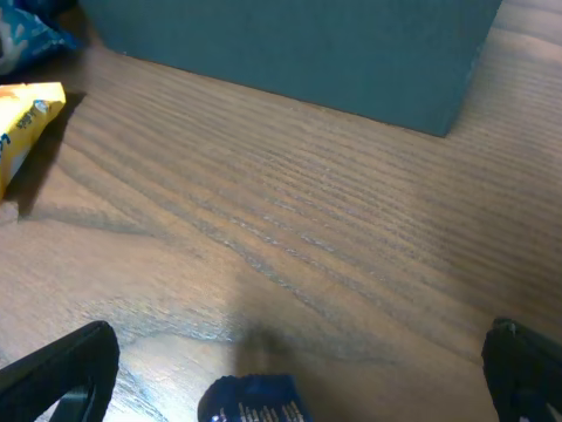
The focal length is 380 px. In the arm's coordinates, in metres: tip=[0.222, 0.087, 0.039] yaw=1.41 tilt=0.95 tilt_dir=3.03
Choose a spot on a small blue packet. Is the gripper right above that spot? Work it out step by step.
Small blue packet: at (260, 402)
Spot straight below the gripper: (306, 373)
Offset right in the image ≈ -0.014 m
Offset up in the image ≈ -0.010 m
Image right, in the arm's axes = (cos(yaw), sin(yaw)) = (cos(1.41), sin(1.41)) = (0.160, 0.987)
Image up, in the arm's axes = (-sin(yaw), cos(yaw)) = (-0.987, 0.160)
Move = offset right * image right + offset up * image up = -0.014 * (0.160, 0.987) + (-0.010) * (-0.987, 0.160) = (0.008, -0.015) m
New position = tip + move = (0.222, 0.087) + (0.008, -0.015) = (0.230, 0.072) m
Length of the move = sqrt(0.008^2 + (-0.015)^2) = 0.017 m
Lined up (within 0.02 m)? 0.017 < 0.02, so yes
